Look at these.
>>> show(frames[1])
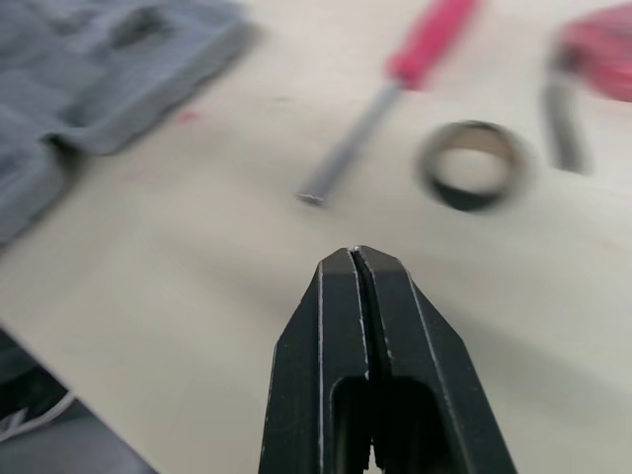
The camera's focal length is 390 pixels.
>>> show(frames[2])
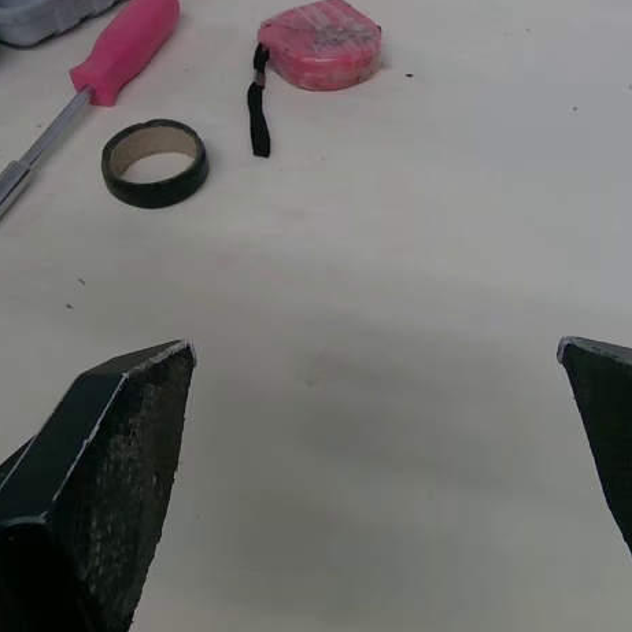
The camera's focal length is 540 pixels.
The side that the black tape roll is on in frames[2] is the left.
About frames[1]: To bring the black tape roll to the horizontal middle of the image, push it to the left.
